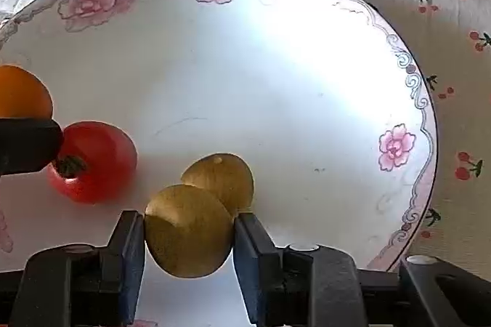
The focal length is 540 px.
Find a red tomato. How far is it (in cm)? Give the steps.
Pixel: (95, 159)
Endpoints: (78, 203), (111, 125)
Span in the image = √((111 - 78)² + (203 - 125)²) = 85 px
Actual span ≈ 3.1 cm
Depth = focal length × actual span / span in the image = 540 × 3.1 / 85 = 19.7 cm
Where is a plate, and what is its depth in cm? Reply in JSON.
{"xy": [341, 17], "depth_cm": 22.2}
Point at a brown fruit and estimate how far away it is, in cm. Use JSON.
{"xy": [188, 230], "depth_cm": 13.6}
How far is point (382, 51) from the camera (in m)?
0.206
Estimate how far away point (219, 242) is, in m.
0.137
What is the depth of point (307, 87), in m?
0.223
